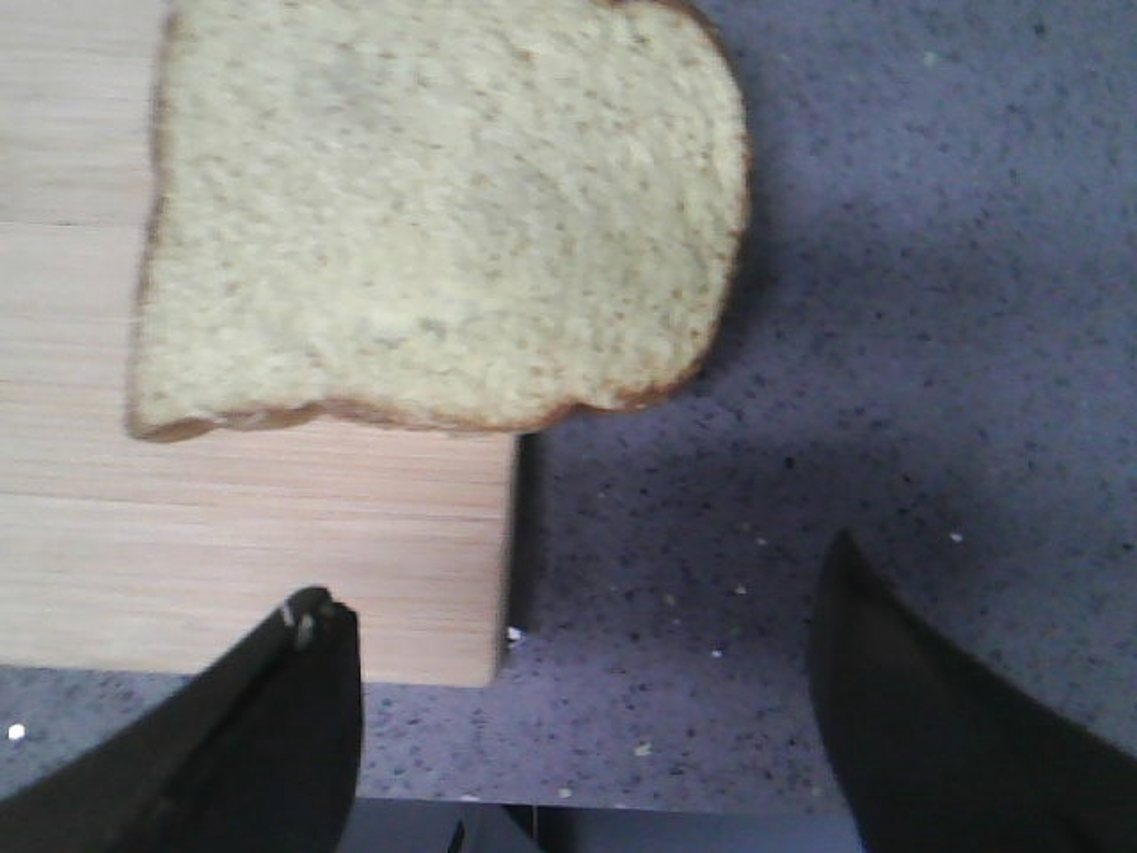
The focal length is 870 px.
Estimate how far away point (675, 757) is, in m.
0.232
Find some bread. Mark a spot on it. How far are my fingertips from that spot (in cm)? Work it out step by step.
Where the fingertips would meet: pixel (585, 645), depth ~ 11.7 cm
Bread: pixel (445, 214), depth ~ 21.7 cm
Ahead = object depth - fingertip depth = 21.7 - 11.7 = 10.0 cm
Right of the fingertips ~ -3.2 cm
Down from the fingertips ~ -7.9 cm
Straight-line distance = sqrt(ahead**2 + right**2 + down**2) = sqrt(10.0**2 + (-3.2)**2 + (-7.9)**2) = 13.1 cm
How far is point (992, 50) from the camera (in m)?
0.250
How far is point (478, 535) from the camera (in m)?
0.221
